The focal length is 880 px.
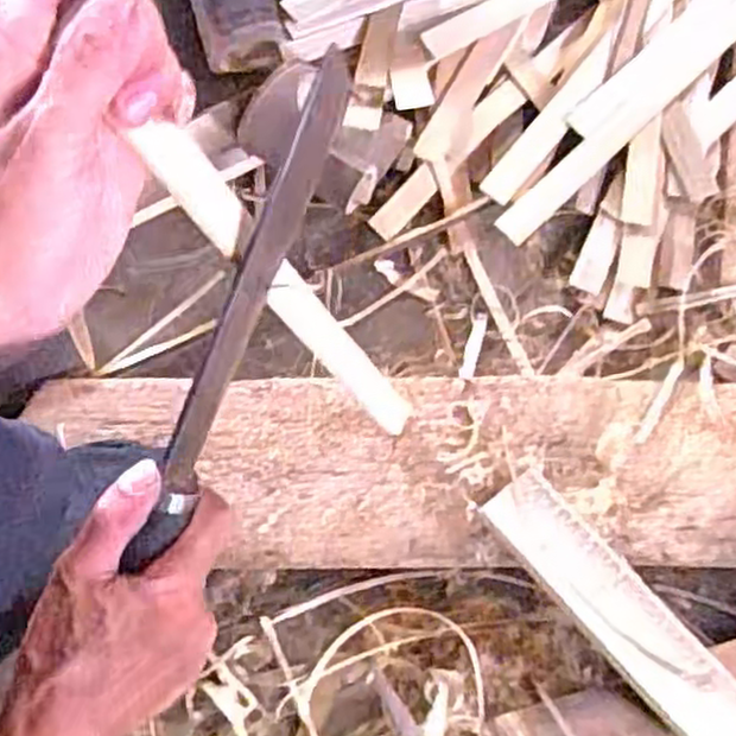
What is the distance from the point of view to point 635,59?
663 mm

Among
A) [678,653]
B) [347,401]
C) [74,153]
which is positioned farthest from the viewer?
[347,401]

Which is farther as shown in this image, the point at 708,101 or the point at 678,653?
the point at 708,101

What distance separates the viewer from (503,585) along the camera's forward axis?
576 millimetres

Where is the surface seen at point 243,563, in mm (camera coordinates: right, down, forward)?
(-77, 119, 542)

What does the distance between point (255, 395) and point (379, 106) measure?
0.779ft

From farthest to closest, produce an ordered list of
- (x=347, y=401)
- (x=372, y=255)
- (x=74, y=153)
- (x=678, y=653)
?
(x=372, y=255)
(x=347, y=401)
(x=678, y=653)
(x=74, y=153)

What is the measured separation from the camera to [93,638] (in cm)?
37.5

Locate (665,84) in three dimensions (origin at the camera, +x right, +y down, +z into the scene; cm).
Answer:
(22.2, -21.2, 65.9)

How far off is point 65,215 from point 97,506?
151 mm

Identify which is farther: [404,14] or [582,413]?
[404,14]

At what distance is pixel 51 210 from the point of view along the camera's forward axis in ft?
0.901

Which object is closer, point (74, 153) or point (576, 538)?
point (74, 153)

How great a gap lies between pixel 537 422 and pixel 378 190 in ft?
0.695

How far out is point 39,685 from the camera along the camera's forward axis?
37.0 cm

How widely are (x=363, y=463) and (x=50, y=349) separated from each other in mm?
216

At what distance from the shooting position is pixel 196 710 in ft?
1.840

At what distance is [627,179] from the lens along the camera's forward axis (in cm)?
64.3

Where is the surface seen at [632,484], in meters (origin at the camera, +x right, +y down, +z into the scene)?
(0.164, 0.072, 0.562)

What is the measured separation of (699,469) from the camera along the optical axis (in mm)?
572

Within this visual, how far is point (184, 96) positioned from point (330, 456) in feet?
0.952

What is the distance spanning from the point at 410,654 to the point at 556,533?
120 mm

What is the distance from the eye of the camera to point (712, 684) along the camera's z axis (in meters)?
0.509
